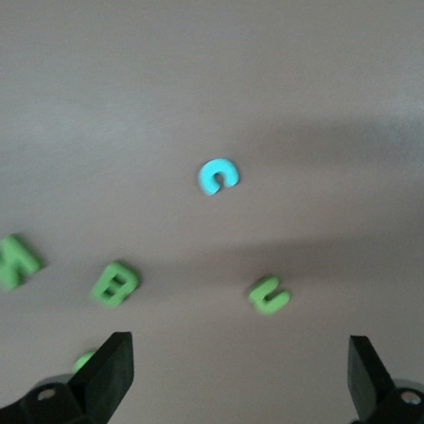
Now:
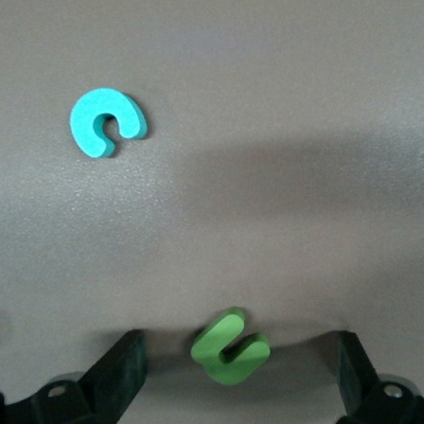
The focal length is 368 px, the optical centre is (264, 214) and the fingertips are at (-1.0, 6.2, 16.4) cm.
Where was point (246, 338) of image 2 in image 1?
[276, 292]
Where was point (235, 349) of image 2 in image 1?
[271, 297]
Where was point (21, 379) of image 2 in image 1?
[153, 303]
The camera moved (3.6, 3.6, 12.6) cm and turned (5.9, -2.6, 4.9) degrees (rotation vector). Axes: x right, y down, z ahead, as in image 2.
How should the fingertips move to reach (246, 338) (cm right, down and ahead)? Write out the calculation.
Match in image 1: (276, 292)
Lens distortion: small
With the camera's turn undone = (276, 292) rotated by (-5.9, 2.6, -4.9) degrees = (302, 331)
Disparity in x = 302 - 246 = 56 px
Pixels from centre = 302 - 264 = 38 px
Depth = (focal length * move right - pixels from centre * move ahead) / disparity = (368 * 3.6 - 38 * 12.6) / 56 = (1324.8 - 478.8) / 56 = 846 / 56 = 15.1 cm
Right of the camera = (x - centre x) * depth / focal length = (246 - 264) * 15.1 / 368 = -0.7 cm
Down from the camera = (y - centre y) * depth / focal length = (338 - 214) * 15.1 / 368 = 5.1 cm
From the fingertips = (right, down, depth) - fingertips = (-0.7, 5.1, 15.1) - (-1.0, 6.2, 16.4) = (0.3, -1.1, -1.3) cm
Would the fingertips close on that exact spot? maybe
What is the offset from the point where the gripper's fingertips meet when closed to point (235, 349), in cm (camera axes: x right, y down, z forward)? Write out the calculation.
Match in image 1: (271, 297)
Lens distortion: small
With the camera's turn undone = (271, 297) rotated by (-5.9, 2.6, -4.9) degrees = (297, 336)
Disparity in x = 297 - 235 = 62 px
Pixels from centre = 297 - 264 = 33 px
Depth = (focal length * move right - pixels from centre * move ahead) / disparity = (368 * 3.6 - 33 * 12.6) / 62 = (1324.8 - 415.8) / 62 = 909 / 62 = 14.7 cm
Right of the camera = (x - centre x) * depth / focal length = (235 - 264) * 14.7 / 368 = -1.2 cm
Down from the camera = (y - centre y) * depth / focal length = (349 - 214) * 14.7 / 368 = 5.4 cm
From the fingertips = (right, down, depth) - fingertips = (-1.2, 5.4, 14.7) - (-1.0, 6.2, 16.4) = (-0.2, -0.8, -1.7) cm
Would the fingertips close on that exact spot? maybe
